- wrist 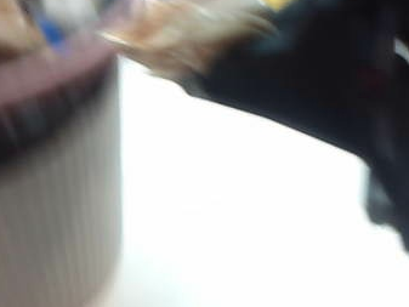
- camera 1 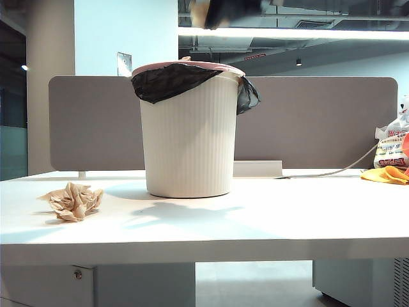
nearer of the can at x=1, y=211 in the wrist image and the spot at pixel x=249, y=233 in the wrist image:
The can at x=1, y=211 in the wrist image
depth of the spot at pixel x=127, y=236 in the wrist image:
53.9 cm
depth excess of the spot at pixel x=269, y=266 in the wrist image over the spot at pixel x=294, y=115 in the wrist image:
31.7 cm
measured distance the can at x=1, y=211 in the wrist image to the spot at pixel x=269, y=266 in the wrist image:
26.8 cm
